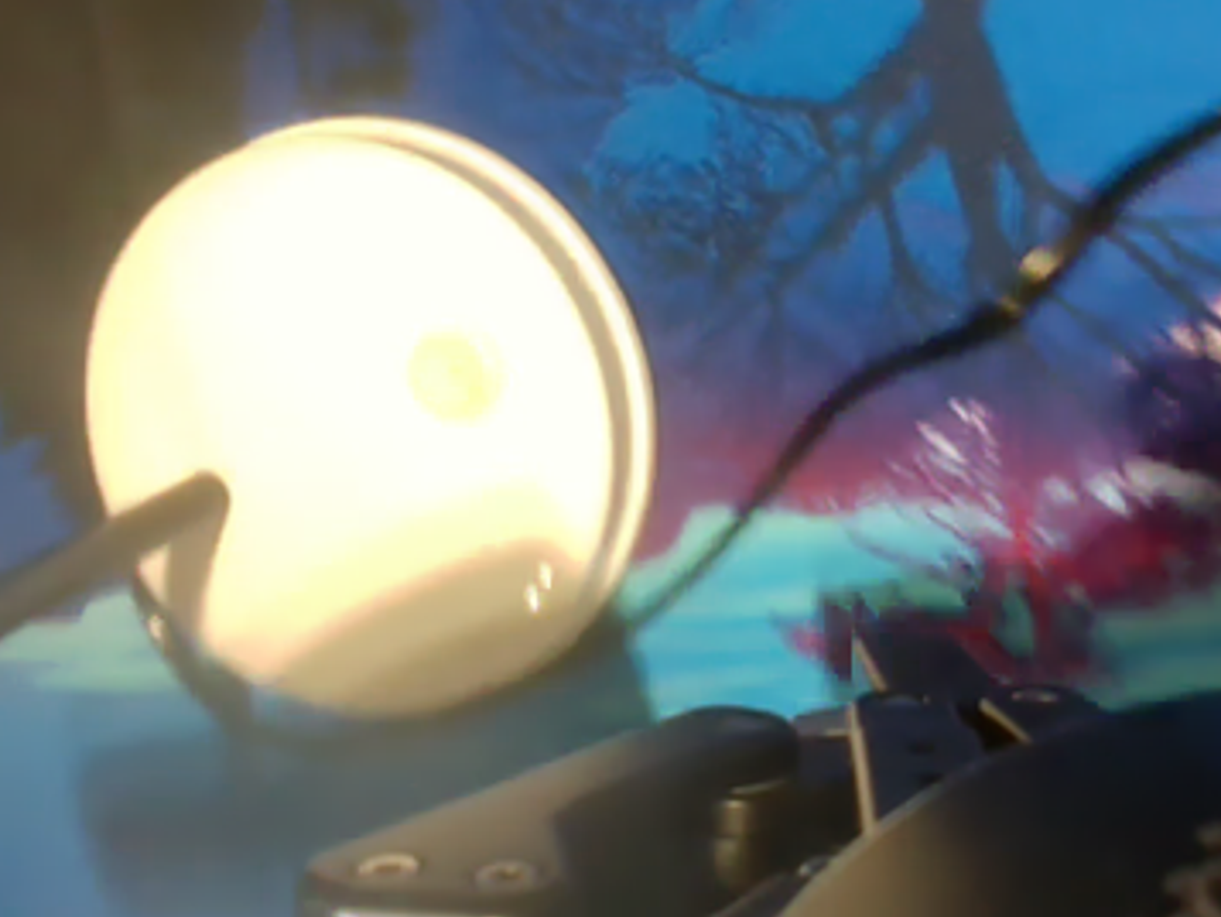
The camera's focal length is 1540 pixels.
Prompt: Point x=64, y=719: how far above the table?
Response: 0 millimetres

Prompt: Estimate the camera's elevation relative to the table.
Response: 324 millimetres

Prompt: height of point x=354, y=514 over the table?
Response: 29 millimetres

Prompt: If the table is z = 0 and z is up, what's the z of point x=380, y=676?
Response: 23 millimetres

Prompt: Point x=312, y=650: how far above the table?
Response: 26 millimetres

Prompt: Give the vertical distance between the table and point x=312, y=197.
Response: 25 millimetres

